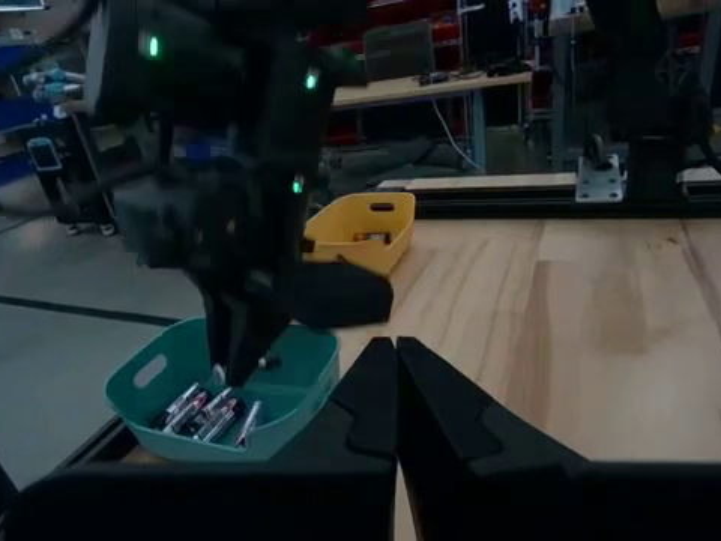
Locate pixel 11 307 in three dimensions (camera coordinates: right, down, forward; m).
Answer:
(-2.051, 0.216, 2.765)

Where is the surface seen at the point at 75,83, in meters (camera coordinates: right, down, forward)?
(-2.075, -1.363, 3.463)

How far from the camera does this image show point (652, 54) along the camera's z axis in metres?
0.487

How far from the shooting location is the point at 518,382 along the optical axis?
1.160 feet

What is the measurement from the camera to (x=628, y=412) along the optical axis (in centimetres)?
31.3

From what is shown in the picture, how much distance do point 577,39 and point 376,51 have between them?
152.1 cm

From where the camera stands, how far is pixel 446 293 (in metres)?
0.483

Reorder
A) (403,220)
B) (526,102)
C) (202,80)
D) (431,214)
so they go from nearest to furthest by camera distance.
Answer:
(202,80), (403,220), (431,214), (526,102)

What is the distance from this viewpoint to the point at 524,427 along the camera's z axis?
0.216 ft

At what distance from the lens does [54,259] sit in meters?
3.421

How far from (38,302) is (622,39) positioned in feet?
10.279

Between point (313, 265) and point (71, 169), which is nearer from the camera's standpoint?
point (313, 265)

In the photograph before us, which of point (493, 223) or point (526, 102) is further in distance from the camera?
point (526, 102)

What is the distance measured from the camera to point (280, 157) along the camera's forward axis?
0.871 feet

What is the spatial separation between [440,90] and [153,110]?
2.627 metres

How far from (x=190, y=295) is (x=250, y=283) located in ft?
7.926

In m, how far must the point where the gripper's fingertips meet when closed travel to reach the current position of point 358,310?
0.141

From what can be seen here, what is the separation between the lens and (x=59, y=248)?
3.622 meters

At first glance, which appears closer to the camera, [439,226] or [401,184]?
[439,226]

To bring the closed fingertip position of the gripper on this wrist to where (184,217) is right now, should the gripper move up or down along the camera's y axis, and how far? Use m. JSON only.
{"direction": "up", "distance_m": 0.046}

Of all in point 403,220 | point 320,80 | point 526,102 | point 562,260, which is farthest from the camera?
point 526,102

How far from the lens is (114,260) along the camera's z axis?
10.501 feet

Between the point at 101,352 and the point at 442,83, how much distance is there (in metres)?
2.283

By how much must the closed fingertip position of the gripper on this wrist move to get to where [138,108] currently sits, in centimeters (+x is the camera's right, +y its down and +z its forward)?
(-11.3, -9.7, 11.9)

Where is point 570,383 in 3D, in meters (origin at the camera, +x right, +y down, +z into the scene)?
(0.147, 0.080, 0.344)

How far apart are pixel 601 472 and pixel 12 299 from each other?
11.580 feet

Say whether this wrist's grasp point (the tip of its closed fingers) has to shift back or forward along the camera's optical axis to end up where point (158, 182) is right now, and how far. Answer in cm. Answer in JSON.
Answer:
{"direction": "forward", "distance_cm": 13.3}
